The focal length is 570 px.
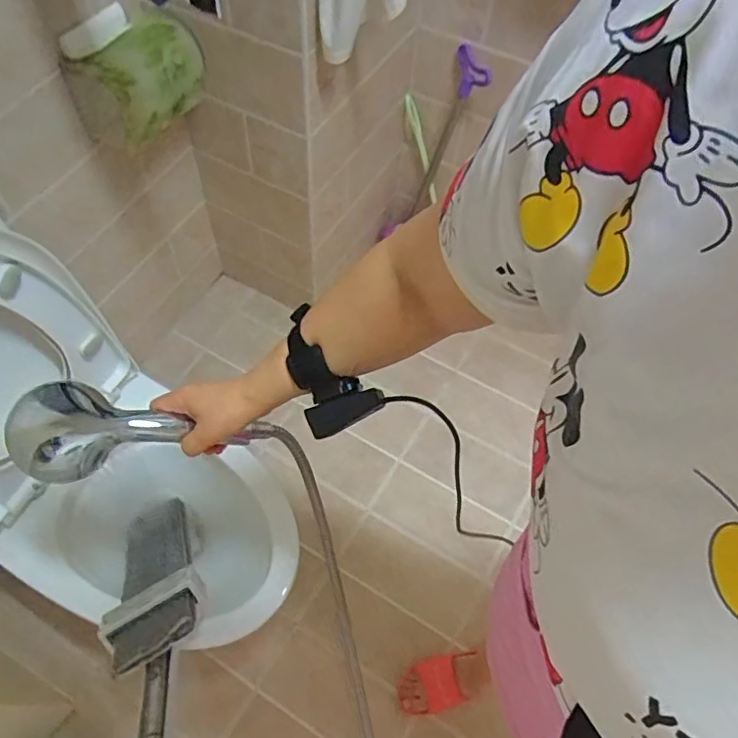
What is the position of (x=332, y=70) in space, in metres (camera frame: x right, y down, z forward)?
(-0.072, -0.517, 1.053)

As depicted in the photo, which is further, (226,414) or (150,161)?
(150,161)

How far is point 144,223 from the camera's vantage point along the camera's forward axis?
1254mm

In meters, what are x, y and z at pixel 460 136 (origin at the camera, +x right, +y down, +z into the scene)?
(0.209, -0.551, 1.457)

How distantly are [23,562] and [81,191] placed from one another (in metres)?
0.68

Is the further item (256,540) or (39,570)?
(256,540)

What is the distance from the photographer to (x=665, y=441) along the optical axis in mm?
220

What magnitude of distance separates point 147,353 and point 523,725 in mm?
1202

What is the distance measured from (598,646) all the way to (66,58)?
1059mm

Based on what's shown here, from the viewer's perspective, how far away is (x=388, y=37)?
3.945ft

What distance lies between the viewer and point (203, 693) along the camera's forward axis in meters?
1.07

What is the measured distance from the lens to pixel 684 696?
21.4 centimetres

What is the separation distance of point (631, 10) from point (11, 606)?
1.41m

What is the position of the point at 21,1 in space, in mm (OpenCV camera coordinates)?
(-496, -516, 820)

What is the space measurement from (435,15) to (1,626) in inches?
60.65

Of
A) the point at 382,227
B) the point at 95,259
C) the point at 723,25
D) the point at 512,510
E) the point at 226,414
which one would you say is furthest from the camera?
the point at 382,227

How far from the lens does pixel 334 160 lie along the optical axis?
126.2 centimetres

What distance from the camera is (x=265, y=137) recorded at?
1.15 meters

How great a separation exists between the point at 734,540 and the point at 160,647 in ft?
2.14

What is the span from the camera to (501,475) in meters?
1.38

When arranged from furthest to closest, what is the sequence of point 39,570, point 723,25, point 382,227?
point 382,227 → point 39,570 → point 723,25

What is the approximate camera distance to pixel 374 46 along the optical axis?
1179mm
